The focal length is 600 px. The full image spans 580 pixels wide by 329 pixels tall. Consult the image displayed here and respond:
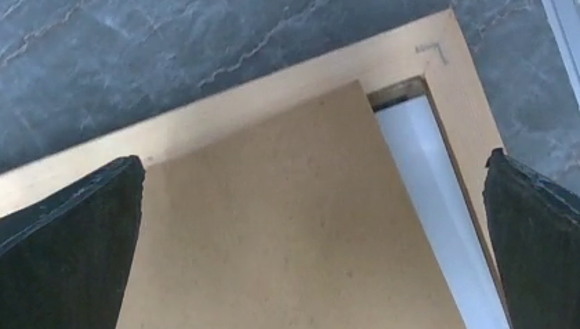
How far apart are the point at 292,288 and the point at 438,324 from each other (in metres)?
0.046

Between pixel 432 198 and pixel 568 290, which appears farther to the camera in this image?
pixel 432 198

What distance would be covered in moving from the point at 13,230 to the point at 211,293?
3.76 inches

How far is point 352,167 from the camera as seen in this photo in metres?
0.181

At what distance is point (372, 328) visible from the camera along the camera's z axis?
18.5 cm

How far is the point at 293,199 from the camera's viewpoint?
183 mm

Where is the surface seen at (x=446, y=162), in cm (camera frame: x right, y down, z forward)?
(4.9, -0.1, 18.4)

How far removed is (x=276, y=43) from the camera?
189mm

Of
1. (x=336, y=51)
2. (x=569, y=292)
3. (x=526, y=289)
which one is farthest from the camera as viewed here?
(x=336, y=51)

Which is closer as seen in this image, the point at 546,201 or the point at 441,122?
the point at 546,201

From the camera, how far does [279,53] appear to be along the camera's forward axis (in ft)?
0.620

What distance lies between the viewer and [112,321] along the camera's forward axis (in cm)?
13.3

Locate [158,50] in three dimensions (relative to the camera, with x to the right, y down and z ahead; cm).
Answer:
(-4.2, -3.7, 19.0)

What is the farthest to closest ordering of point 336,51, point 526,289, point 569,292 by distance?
point 336,51, point 526,289, point 569,292

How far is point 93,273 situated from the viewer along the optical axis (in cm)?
11.9

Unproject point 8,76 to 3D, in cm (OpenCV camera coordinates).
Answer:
(-9.0, -2.8, 19.3)

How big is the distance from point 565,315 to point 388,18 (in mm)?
113

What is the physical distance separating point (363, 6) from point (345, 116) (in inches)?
1.49

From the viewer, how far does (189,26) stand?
0.189 m

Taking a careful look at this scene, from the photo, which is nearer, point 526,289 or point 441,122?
point 526,289

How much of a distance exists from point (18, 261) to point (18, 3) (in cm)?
12.8

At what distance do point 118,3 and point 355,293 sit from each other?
0.117 meters

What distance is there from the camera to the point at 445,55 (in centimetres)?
17.3
